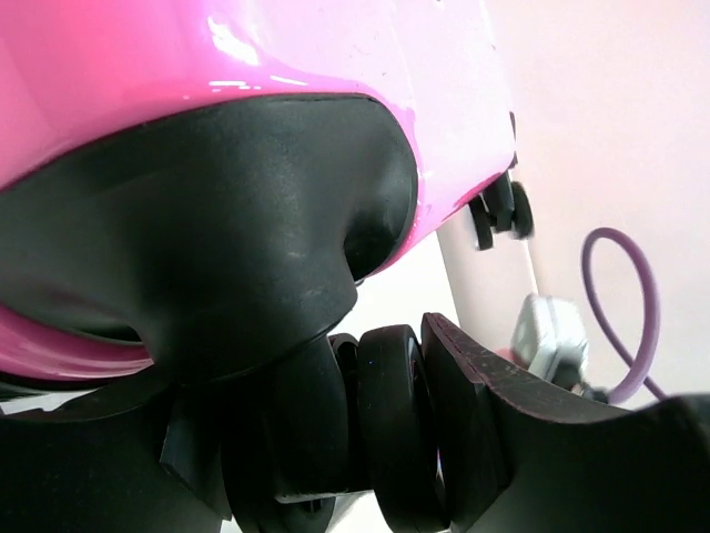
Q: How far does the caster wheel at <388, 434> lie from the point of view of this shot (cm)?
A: Maybe 9.7 cm.
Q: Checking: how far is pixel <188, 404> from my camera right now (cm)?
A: 8.2 cm, roughly.
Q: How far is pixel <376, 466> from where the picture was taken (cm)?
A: About 9.5 cm.
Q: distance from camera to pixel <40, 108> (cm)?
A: 6.2 cm or so.
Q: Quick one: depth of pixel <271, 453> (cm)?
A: About 9.0 cm from the camera.
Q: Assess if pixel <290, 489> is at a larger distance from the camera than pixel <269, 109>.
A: yep
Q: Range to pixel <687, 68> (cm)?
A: 61.1 cm.
